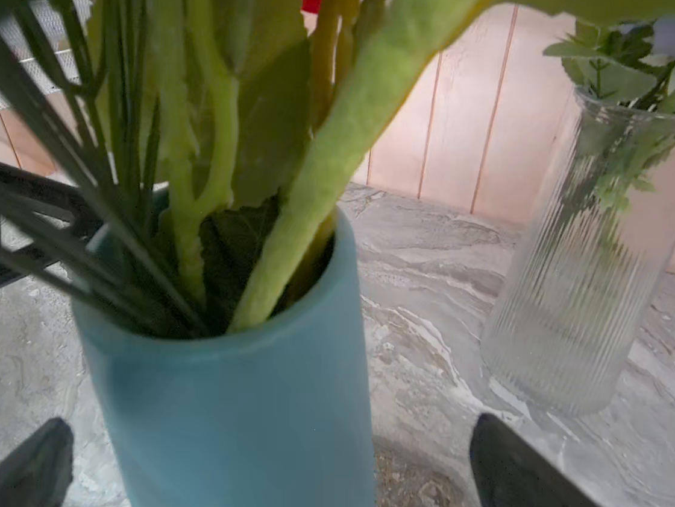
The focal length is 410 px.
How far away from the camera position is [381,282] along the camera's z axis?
419 mm

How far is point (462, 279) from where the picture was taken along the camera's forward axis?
430mm

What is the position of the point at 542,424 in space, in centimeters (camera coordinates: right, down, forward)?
(13.4, 10.6, 31.8)

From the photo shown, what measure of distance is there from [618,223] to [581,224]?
2.0 centimetres

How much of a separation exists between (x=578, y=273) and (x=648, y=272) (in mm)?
33

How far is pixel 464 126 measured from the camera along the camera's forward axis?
0.52 metres

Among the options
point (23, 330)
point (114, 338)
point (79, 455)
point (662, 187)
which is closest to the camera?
point (114, 338)

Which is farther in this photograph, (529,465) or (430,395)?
(430,395)

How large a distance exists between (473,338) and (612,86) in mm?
213

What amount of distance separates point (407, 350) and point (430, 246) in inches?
5.73

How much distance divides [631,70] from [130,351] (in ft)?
0.78

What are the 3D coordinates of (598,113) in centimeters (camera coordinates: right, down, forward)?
(13.7, -7.2, 23.8)

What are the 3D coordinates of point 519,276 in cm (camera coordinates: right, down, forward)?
(12.7, 1.3, 32.4)

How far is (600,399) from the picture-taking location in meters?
0.32

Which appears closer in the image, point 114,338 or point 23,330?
point 114,338

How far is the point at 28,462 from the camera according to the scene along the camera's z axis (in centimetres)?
7.2

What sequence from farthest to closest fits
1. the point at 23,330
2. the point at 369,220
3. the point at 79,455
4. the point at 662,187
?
the point at 369,220 → the point at 23,330 → the point at 79,455 → the point at 662,187

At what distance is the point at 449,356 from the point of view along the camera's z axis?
0.36 metres

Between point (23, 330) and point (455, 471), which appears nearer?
point (455, 471)

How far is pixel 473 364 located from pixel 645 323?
159mm

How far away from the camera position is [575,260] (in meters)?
0.29

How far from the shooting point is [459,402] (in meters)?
0.33

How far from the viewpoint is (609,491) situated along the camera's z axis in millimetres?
289
